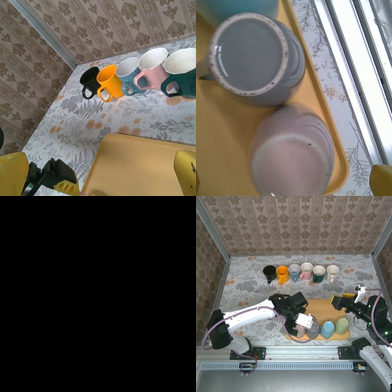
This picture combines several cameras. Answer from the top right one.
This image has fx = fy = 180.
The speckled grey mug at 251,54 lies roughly 0.08 m from the fingertips.
